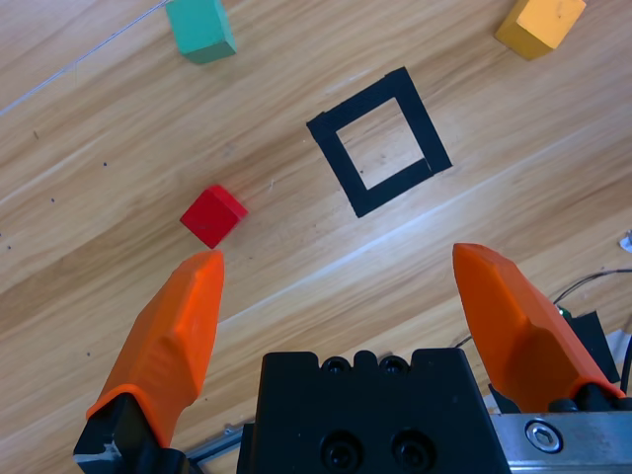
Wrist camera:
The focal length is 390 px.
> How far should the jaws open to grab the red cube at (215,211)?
0.048 m
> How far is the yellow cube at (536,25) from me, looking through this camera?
0.305 m
